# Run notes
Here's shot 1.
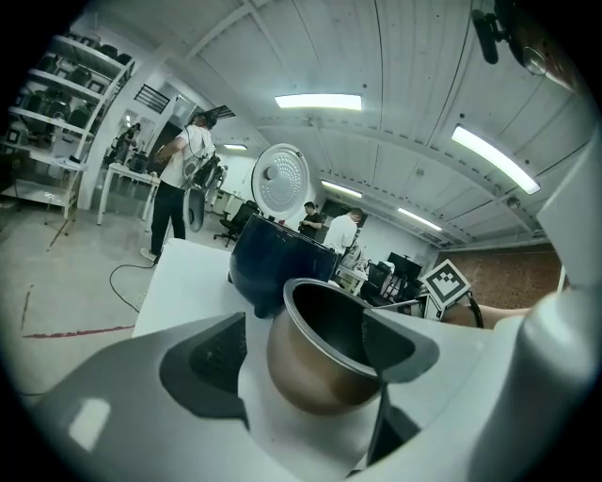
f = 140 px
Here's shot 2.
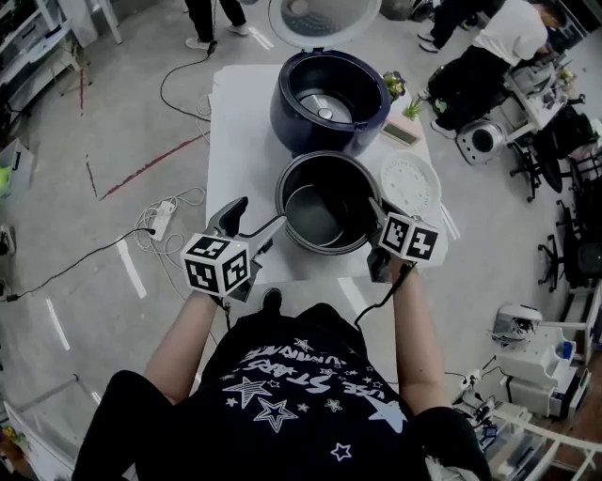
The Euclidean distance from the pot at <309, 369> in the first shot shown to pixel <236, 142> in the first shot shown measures 576 centimetres.
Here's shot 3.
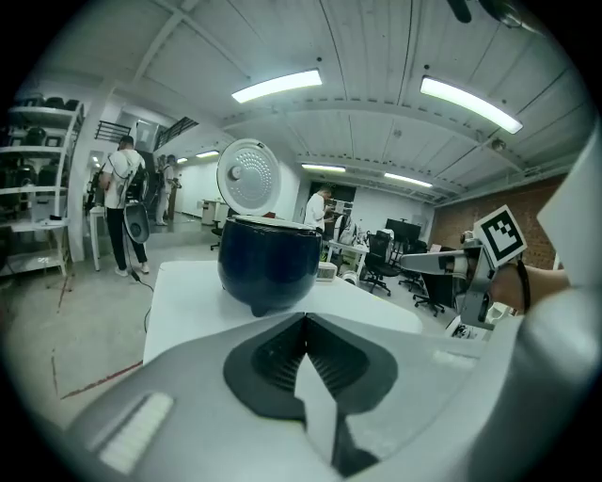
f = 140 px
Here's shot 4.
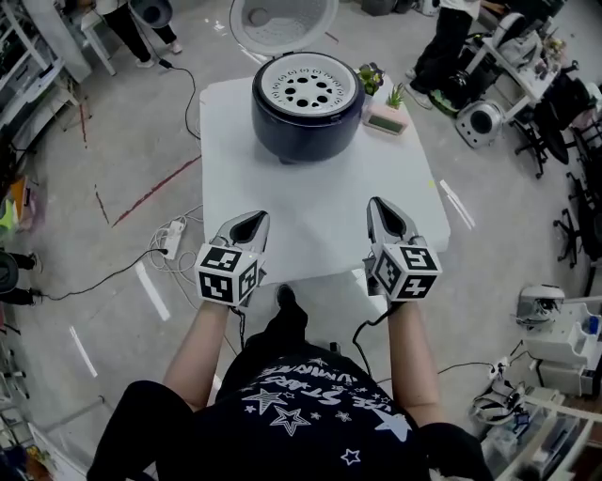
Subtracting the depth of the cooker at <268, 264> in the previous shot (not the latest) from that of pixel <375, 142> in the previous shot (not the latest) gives 206 centimetres.
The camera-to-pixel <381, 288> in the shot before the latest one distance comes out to 257 centimetres.
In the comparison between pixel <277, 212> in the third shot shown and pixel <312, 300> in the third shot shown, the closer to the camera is pixel <312, 300> in the third shot shown.
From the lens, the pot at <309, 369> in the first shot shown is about 13 centimetres away.
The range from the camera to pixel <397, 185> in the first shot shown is 280 centimetres.
